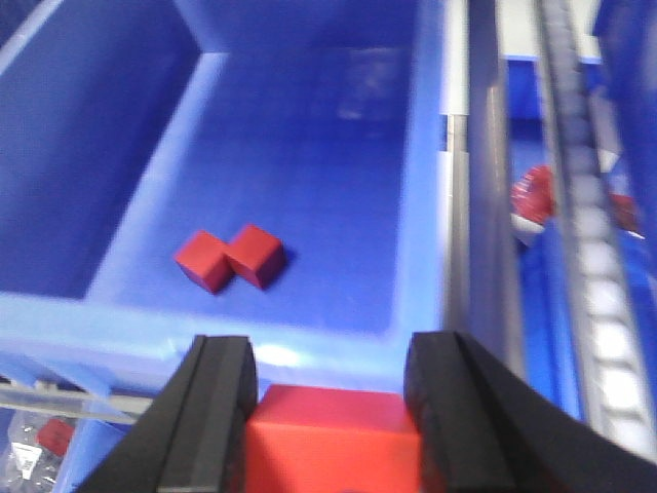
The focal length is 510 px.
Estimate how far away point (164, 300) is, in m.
0.443
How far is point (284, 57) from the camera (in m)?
0.624
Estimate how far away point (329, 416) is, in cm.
9.7
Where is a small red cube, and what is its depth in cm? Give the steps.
Location: (201, 259)
Endpoints: (188, 241), (227, 281)
Size in the image = √((227 - 188)² + (281 - 241)²) = 56 px
Actual size ≈ 4.7 cm
Distance from the camera = focal length × actual size / size in the image = 510 × 4.7 / 56 = 42.8 cm
